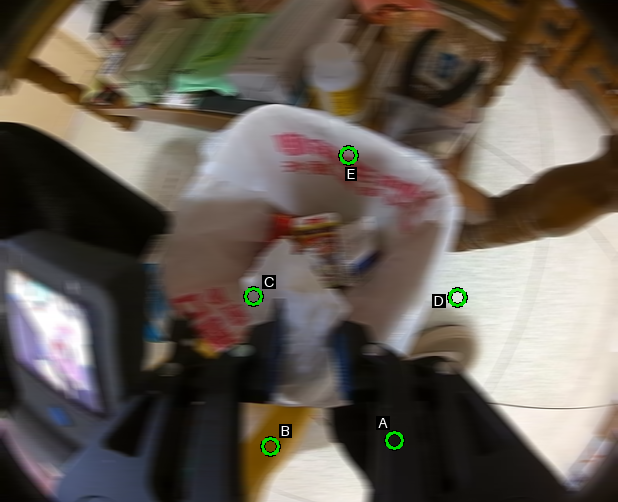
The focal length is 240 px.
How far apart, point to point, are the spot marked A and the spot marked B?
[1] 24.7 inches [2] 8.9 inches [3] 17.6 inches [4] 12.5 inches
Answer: 4
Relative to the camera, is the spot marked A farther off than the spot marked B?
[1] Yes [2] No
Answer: 2
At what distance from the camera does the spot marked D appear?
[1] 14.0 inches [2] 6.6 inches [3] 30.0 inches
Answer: 1
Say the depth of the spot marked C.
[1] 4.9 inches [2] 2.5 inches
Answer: 1
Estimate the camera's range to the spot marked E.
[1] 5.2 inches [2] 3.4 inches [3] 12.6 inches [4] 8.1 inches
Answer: 4
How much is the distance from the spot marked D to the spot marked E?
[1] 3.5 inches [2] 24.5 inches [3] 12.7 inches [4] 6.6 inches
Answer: 3
